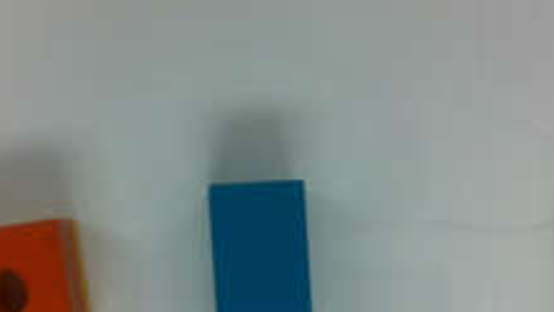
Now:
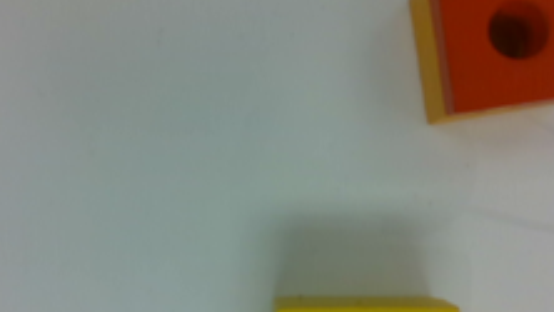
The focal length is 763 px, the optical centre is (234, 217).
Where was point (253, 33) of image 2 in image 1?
out of view
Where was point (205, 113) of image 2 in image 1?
out of view
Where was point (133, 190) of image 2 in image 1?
out of view
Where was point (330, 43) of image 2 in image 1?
out of view
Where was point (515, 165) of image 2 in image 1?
out of view
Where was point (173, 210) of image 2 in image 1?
out of view
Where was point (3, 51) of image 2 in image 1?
out of view
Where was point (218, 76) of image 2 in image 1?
out of view
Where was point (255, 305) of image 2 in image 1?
out of view
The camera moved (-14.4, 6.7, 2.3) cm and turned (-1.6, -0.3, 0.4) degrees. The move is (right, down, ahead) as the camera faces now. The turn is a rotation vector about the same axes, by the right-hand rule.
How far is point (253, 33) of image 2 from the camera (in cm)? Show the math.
Match in image 1: out of view, so can't triangulate
Depth ≈ 23.4 cm
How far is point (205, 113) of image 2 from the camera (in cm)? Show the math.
Match in image 1: out of view, so can't triangulate
Depth ≈ 23.4 cm
